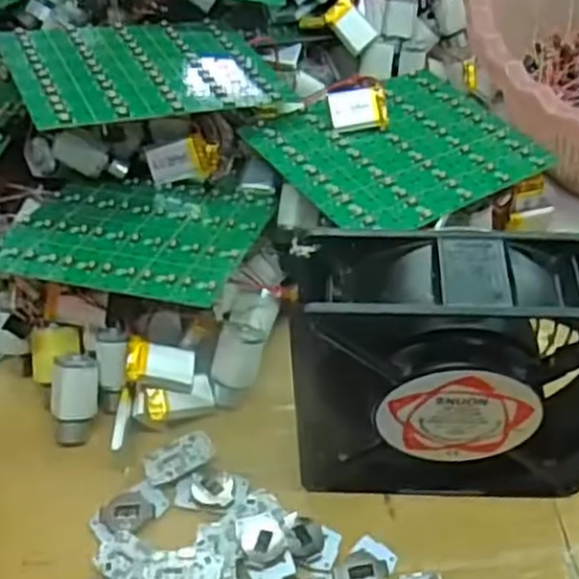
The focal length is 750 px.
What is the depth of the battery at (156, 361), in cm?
33.1
